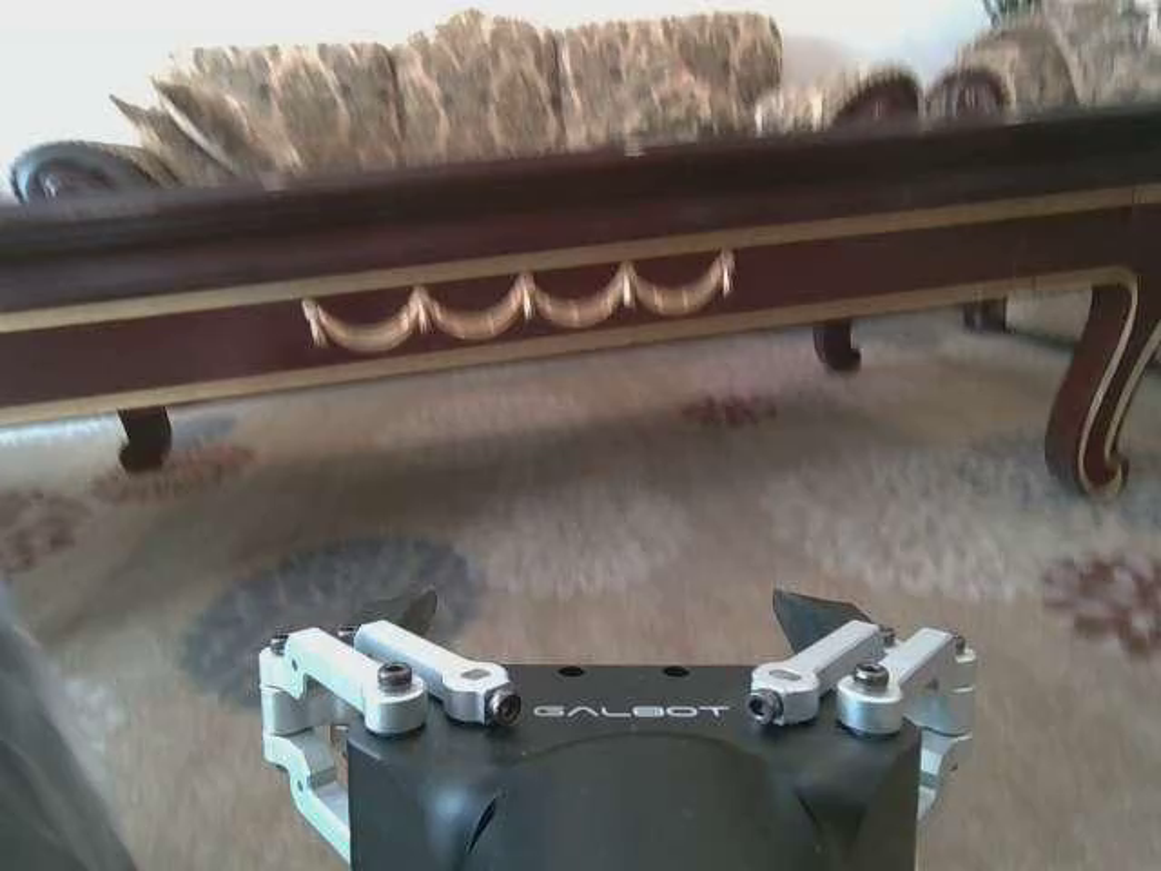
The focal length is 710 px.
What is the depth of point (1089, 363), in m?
0.923
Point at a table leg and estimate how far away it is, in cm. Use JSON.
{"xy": [1121, 331], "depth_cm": 88.9}
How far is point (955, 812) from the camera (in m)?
0.544
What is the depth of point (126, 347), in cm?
70.1
